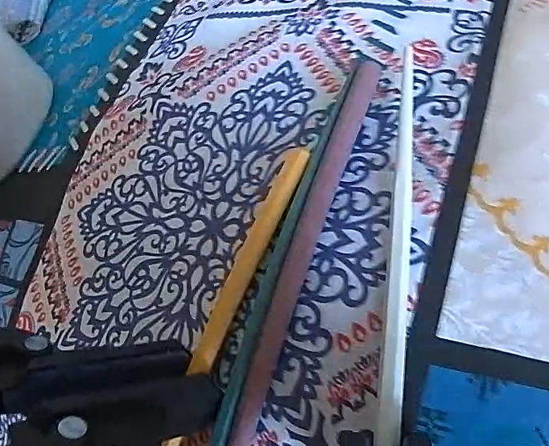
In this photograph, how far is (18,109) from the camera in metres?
0.237

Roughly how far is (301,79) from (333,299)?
0.092m

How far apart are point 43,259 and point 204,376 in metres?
0.112

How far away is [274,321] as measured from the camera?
13.4cm

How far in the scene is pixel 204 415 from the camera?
0.128 metres

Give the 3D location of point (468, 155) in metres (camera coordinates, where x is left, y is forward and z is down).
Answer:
(-0.057, 0.141, -0.022)

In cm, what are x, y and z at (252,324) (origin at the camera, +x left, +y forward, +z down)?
(0.6, 13.4, 2.7)

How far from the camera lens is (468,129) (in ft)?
0.478

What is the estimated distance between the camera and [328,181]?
149 mm

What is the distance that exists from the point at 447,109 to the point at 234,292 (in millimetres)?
89

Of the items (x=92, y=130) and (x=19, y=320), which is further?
(x=92, y=130)

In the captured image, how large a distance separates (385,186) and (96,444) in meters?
0.106

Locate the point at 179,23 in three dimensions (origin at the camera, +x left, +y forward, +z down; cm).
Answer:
(5.2, 24.2, -10.4)

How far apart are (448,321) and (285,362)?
0.046m

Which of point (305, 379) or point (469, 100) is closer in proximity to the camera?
point (305, 379)

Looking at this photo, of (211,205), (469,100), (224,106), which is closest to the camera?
(469,100)

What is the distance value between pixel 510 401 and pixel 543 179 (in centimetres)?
6.5

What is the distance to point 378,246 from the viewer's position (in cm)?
13.7

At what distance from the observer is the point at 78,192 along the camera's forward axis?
0.691 feet

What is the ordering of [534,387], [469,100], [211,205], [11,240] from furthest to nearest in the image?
[11,240]
[211,205]
[469,100]
[534,387]

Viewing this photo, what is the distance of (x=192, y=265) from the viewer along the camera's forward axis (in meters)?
0.166

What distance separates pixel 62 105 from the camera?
25.5cm

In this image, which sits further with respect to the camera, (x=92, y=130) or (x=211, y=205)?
(x=92, y=130)
